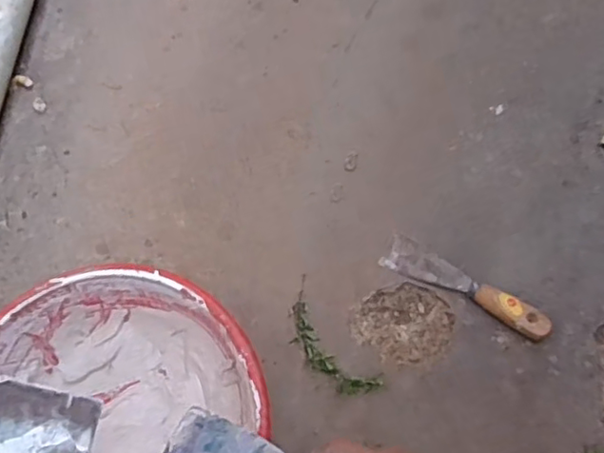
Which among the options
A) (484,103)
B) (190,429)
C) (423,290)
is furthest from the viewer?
(484,103)

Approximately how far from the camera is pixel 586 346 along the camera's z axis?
0.592 metres

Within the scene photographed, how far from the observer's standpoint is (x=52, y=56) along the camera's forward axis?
2.283ft

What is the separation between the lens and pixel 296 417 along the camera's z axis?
22.99 inches

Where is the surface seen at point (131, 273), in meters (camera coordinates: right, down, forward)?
(-0.144, 0.040, 0.528)

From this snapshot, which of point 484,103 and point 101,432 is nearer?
point 101,432

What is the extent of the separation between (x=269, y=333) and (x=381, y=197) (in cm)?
18.0

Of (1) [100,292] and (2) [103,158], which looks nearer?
(1) [100,292]

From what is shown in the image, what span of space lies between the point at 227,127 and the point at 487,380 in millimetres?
367

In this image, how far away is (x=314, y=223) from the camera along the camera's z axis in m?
0.641

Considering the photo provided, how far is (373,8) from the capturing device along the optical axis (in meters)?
0.710

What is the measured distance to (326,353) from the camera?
0.597 metres

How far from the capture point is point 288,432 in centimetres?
58.1

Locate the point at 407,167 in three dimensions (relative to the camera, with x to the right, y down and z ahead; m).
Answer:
(0.111, -0.062, 0.654)

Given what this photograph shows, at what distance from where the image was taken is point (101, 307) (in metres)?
0.585

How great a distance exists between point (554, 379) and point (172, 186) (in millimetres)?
422

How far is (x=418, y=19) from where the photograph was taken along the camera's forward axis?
0.704 metres

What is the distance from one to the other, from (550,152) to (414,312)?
218 mm

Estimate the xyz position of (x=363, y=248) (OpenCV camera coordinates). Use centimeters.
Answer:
(6.2, 2.2, 62.8)

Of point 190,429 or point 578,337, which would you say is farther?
point 578,337

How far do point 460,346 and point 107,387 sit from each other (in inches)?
13.38

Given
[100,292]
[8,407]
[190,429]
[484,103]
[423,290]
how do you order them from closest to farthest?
[8,407] → [190,429] → [100,292] → [423,290] → [484,103]

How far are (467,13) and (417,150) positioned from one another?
180 mm
